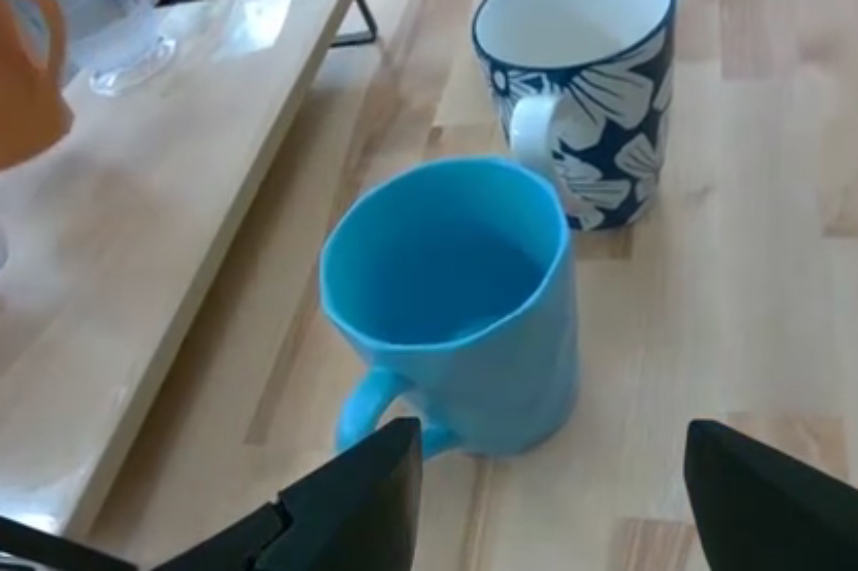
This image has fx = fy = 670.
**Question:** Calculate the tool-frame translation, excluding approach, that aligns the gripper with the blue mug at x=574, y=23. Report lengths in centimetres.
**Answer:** 2.6 cm to the right / 8.4 cm up.

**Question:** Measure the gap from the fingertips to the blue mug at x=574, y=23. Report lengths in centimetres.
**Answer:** About 25.7 cm.

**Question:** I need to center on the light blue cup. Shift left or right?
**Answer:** Left.

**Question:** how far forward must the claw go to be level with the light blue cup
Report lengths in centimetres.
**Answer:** About 18.0 cm.

